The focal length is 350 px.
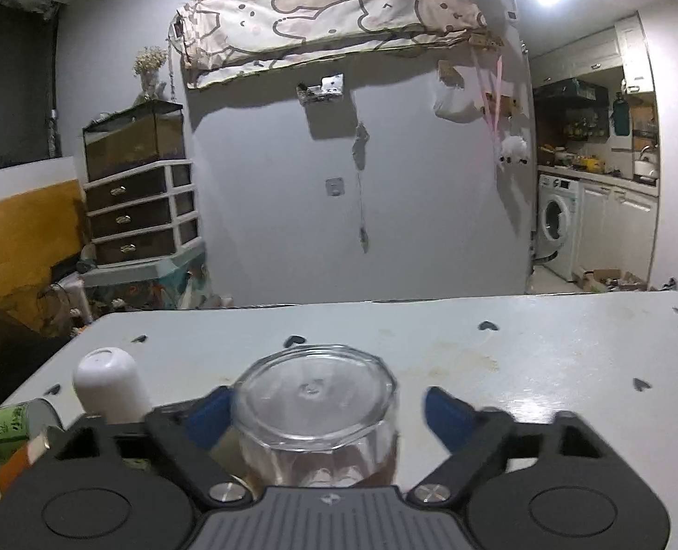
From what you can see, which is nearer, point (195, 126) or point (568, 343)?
point (568, 343)

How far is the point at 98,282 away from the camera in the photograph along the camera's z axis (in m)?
0.890

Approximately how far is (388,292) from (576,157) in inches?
92.43

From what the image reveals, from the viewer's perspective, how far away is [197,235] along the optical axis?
1.109 meters

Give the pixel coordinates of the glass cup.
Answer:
(317, 418)

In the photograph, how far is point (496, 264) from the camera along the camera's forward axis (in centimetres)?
110.1

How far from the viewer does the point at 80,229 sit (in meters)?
1.094

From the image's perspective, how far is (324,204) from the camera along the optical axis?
1.088 metres

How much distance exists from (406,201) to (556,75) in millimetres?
2412

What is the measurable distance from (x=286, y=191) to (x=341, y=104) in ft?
1.081

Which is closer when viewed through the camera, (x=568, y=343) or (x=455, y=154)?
(x=568, y=343)

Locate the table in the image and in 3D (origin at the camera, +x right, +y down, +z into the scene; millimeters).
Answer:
[516, 358], at (206, 91, 355)

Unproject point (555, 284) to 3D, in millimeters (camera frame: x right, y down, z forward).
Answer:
(1680, 31, 2319)

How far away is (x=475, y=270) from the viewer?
3.652ft

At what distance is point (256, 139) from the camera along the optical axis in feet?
3.371

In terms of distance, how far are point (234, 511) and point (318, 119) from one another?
108.1 cm

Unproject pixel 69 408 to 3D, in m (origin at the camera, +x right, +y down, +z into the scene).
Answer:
(-0.331, 0.154, 0.306)

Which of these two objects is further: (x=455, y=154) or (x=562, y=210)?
(x=562, y=210)

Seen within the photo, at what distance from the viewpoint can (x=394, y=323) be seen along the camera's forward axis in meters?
0.462
